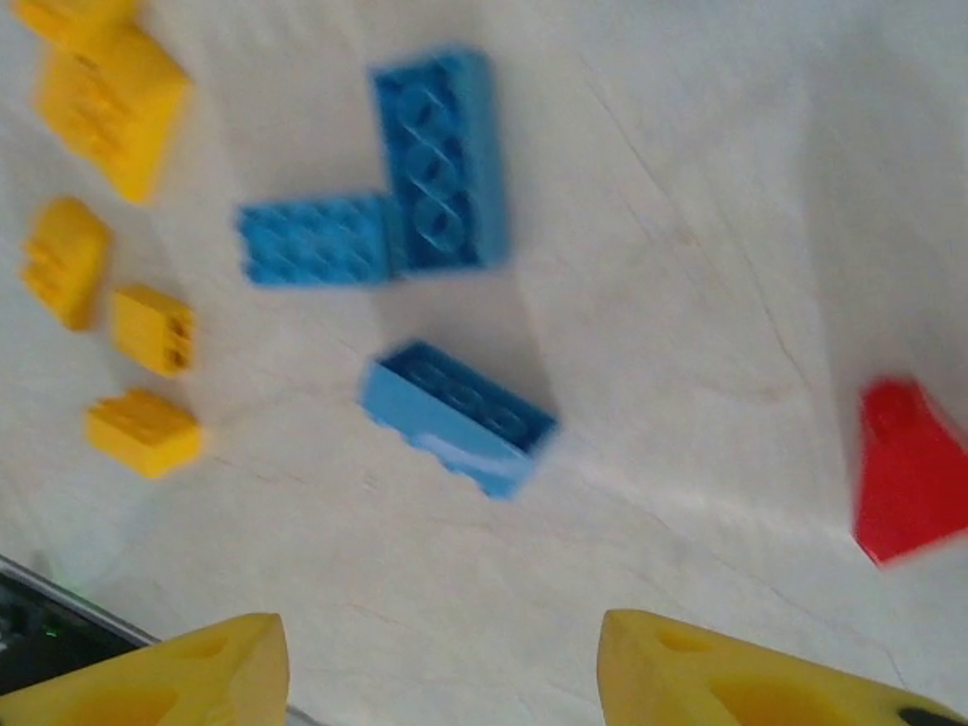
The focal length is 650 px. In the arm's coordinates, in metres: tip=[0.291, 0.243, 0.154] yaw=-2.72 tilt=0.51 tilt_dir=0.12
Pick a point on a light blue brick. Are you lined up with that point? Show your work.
Light blue brick: at (458, 420)
Spot straight below the gripper: (644, 389)
Offset right in the picture: about -0.052 m
Offset up in the picture: about -0.009 m
Picture right, in the arm's axes = (cos(yaw), sin(yaw)) = (cos(-2.72), sin(-2.72)) = (-0.912, -0.409)
Picture up, in the arm's axes = (-sin(yaw), cos(yaw)) = (0.409, -0.912)
Move = offset right * picture right + offset up * picture up = -0.052 * (-0.912, -0.409) + (-0.009) * (0.409, -0.912) = (0.044, 0.029) m
Goal = tip + move = (0.291, 0.243) + (0.044, 0.029) = (0.335, 0.272) m
Distance to move = sqrt(0.044^2 + 0.029^2) = 0.053 m
Lined up (within 0.02 m)? 0.053 >= 0.02, so no
